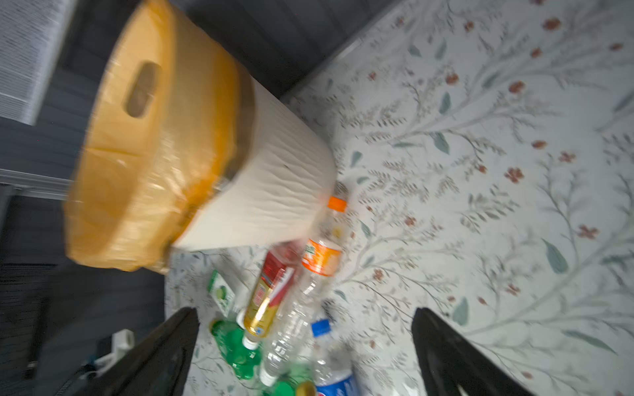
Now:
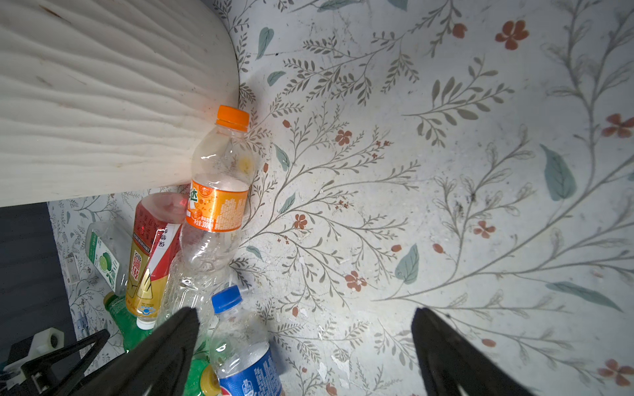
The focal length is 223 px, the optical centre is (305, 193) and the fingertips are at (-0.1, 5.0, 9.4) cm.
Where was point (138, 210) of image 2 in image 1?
[267, 255]
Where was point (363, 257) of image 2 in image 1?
[426, 304]
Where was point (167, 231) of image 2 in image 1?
[286, 271]
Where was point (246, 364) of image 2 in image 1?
[333, 380]
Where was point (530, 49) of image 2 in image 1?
[526, 184]
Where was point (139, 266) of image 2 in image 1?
[262, 295]
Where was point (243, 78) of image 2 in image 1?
[339, 177]
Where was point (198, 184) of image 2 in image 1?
[315, 242]
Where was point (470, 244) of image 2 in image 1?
[504, 299]
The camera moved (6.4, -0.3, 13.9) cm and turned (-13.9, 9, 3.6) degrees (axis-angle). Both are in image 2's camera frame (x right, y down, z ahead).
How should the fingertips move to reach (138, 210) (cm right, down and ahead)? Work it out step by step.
Same point in image 1: (267, 255)
Lens distortion: small
With the camera's turn undone = (267, 255) rotated by (13.9, -9, -3.6) degrees = (234, 204)
Disparity in x = 234 - 138 = 96 px
Pixels from centre = 234 - 305 = -71 px
Depth = (focal length * move right - pixels from centre * move ahead) / disparity = (223 * 6.4 - (-71) * 13.9) / 96 = (1427.2 - (-986.9)) / 96 = 2414.1 / 96 = 25.1 cm
Right of the camera = (x - centre x) * depth / focal length = (138 - 305) * 25.1 / 223 = -18.8 cm
Down from the camera = (y - centre y) * depth / focal length = (210 - 193) * 25.1 / 223 = 1.9 cm
Offset = (right, down, depth) - fingertips = (-18.8, 1.9, 25.1) - (-0.1, 5.0, 9.4) = (-18.7, -3.1, 15.7) cm
Between the fingers? no
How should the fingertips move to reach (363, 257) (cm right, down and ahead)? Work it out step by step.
Same point in image 1: (426, 304)
Lens distortion: small, but non-square pixels can throw off triangulation
Estimated depth ≈ 20.4 cm
Right of the camera ≈ 5.3 cm
Down from the camera ≈ 5.5 cm
Offset = (right, down, depth) - fingertips = (5.3, 5.5, 20.4) - (-0.1, 5.0, 9.4) = (5.4, 0.5, 11.0) cm
Between the fingers? no
